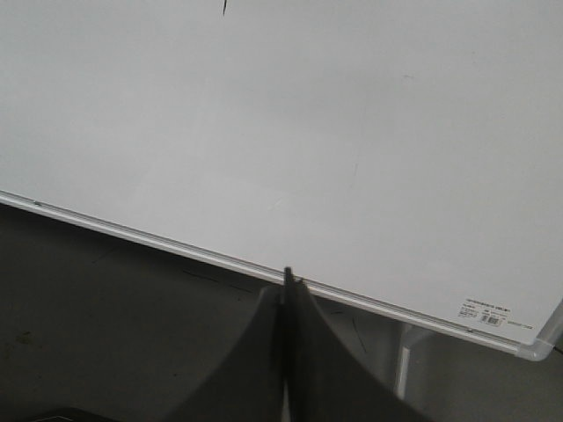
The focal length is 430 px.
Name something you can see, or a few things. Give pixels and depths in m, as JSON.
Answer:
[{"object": "label", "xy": [486, 311], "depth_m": 0.472}]

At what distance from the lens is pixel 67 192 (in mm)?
509

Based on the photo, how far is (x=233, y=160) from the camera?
1.472ft

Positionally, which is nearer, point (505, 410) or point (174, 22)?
point (174, 22)

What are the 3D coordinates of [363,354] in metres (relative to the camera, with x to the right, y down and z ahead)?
(0.229, 0.415, 1.176)

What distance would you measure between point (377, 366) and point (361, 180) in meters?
0.882

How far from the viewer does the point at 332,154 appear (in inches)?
16.71

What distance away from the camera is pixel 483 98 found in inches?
14.63

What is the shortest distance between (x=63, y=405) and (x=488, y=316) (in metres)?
1.016

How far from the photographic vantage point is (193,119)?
0.436 m

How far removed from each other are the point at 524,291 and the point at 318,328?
44.3cm

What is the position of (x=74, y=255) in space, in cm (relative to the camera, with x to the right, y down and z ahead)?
(-58.1, 15.5, 124.0)

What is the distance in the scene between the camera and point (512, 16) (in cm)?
33.8

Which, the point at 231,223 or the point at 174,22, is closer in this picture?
the point at 174,22

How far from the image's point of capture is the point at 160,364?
44.18 inches

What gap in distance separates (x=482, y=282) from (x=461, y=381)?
860 millimetres

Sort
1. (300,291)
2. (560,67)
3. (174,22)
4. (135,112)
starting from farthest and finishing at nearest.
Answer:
1. (135,112)
2. (174,22)
3. (560,67)
4. (300,291)

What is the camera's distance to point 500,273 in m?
0.446
